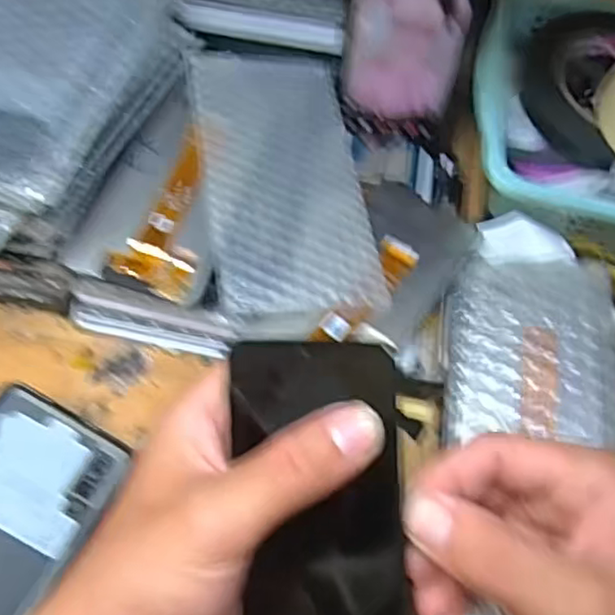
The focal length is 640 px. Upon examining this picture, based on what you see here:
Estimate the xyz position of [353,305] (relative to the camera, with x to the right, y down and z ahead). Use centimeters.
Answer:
(2.4, -0.1, 33.4)

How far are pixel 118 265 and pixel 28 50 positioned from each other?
11.3 centimetres

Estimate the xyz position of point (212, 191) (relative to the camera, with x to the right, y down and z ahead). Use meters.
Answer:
(-0.051, -0.062, 0.343)

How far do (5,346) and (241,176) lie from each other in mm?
160

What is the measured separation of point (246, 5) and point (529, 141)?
0.644ft

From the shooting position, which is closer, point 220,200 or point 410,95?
point 220,200

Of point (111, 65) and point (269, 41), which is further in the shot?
point (269, 41)

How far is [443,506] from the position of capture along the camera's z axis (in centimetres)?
21.8

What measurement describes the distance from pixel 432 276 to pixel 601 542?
0.173 meters

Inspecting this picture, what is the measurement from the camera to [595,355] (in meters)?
0.341

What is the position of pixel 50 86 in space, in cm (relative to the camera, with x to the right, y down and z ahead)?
(-12.2, -10.4, 30.4)

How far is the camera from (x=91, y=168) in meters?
0.325

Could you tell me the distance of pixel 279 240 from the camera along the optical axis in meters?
0.341

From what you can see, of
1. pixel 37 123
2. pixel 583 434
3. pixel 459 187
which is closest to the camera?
pixel 37 123

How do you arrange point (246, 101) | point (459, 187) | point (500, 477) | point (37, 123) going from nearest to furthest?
point (500, 477), point (37, 123), point (246, 101), point (459, 187)

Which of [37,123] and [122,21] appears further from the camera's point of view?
[122,21]

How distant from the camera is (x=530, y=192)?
361mm

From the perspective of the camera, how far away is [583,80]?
433 millimetres

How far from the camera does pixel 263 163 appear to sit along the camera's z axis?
1.172 feet

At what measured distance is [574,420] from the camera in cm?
32.6

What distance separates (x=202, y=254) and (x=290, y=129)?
9.8 cm

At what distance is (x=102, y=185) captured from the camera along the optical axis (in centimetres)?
33.8
